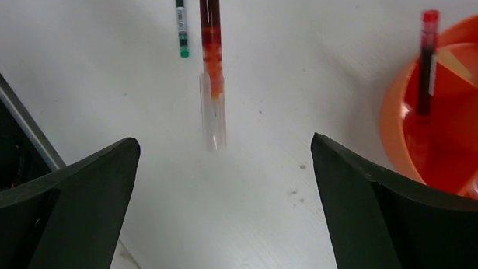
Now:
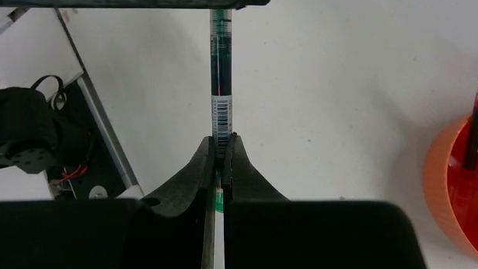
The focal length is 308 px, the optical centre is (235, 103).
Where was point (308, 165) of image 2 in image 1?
[263, 139]
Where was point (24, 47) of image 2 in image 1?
out of view
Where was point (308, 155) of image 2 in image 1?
[261, 128]
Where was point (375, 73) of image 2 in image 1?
[318, 28]
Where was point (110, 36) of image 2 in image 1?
[23, 31]
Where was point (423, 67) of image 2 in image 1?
[366, 14]
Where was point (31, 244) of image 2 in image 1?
on the gripper
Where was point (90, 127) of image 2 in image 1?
[18, 138]
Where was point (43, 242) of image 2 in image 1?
on the gripper
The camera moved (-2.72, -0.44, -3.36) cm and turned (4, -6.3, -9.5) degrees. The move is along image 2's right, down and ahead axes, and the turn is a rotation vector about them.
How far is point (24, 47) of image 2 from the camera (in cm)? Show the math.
Match in image 1: out of view, so can't triangulate
Depth: about 53.6 cm
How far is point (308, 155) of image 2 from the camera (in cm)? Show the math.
Match in image 1: (261, 128)
Lens distortion: small
Without the rotation = (261, 128) rotated by (-4, 6.3, 9.5) degrees = (289, 157)
Parallax in x = 289 - 308 = -19 px
Pixels from centre = 289 - 235 = 54 px
Depth = (focal length * move right - pixels from centre * move ahead) / parallax = (308 * (-2.72) - 54 * (-3.36)) / (-19) = (-837.76 - (-181.44)) / (-19) = -656.32 / (-19) = 34.5 cm
